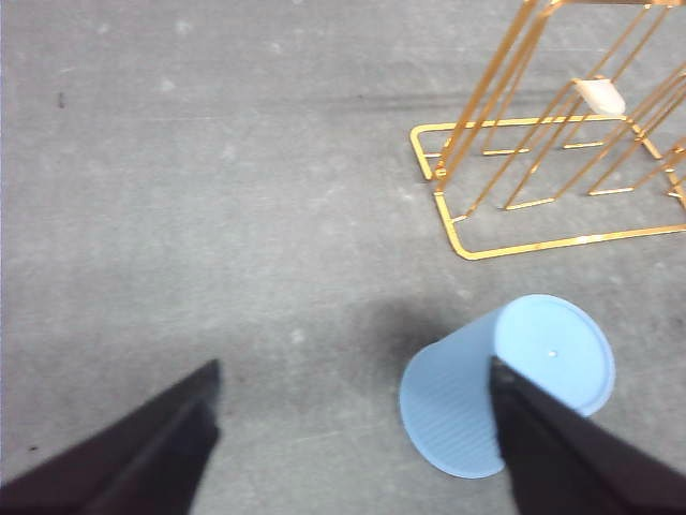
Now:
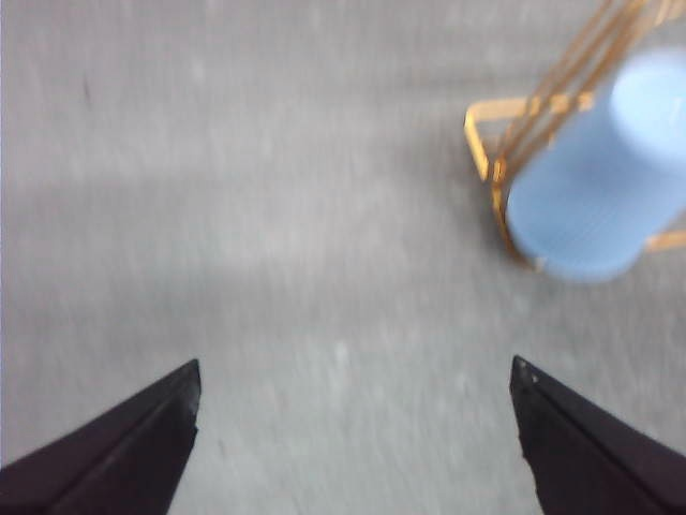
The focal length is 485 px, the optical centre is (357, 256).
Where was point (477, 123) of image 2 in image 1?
[420, 137]
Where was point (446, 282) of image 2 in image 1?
[395, 272]
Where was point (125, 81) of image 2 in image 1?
[96, 89]
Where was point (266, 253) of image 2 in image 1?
[225, 242]
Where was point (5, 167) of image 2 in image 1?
out of view
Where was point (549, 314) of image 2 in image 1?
[488, 302]
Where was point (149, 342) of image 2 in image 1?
[106, 320]
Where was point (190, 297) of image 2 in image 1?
[149, 280]
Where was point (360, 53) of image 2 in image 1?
[316, 77]
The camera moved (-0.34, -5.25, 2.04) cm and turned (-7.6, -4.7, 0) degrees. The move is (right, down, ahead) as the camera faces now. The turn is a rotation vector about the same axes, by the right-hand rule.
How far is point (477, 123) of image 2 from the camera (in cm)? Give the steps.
In image 1: (420, 137)
Lens distortion: small
With the camera's turn undone = (420, 137) rotated by (7.6, 4.7, 0) degrees = (465, 64)
Parallax in y = 64 − 123 = -59 px
Pixels from centre = 64 − 256 = -192 px
Depth = (focal length × move down − pixels from centre × move ahead) ÷ parallax = (485 × (-5.25) − (-192) × 2.04) ÷ (-59) = (-2546.25 − (-391.68)) ÷ (-59) = -2154.57 ÷ (-59) = 36.5 cm
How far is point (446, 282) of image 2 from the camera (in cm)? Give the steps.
In image 1: (395, 272)
Lens distortion: small
With the camera's turn undone = (395, 272) rotated by (7.6, 4.7, 0) degrees = (436, 207)
Parallax in y = 207 − 282 = -75 px
Pixels from centre = 207 − 256 = -49 px
Depth = (focal length × move down − pixels from centre × move ahead) ÷ parallax = (485 × (-5.25) − (-49) × 2.04) ÷ (-75) = (-2546.25 − (-99.96)) ÷ (-75) = -2446.29 ÷ (-75) = 32.6 cm
